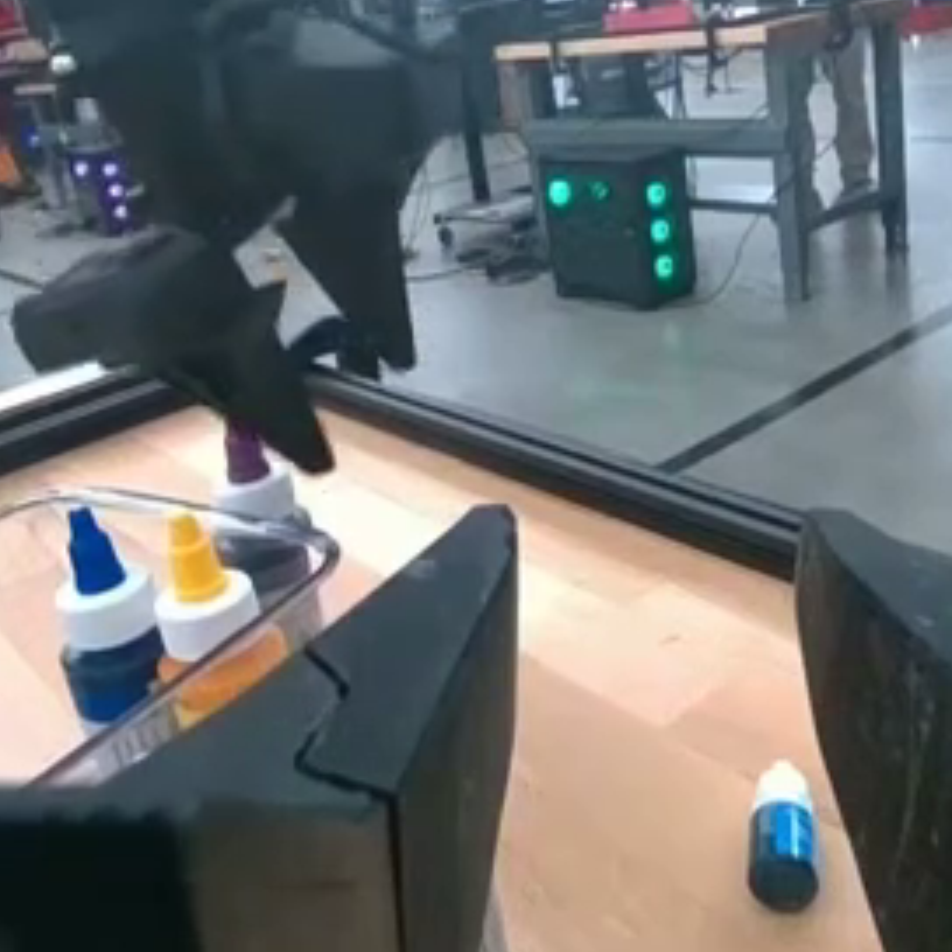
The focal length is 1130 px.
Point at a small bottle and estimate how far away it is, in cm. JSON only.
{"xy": [782, 831], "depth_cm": 30.9}
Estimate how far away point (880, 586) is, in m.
0.086
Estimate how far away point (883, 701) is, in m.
0.084
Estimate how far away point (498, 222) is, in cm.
454.0
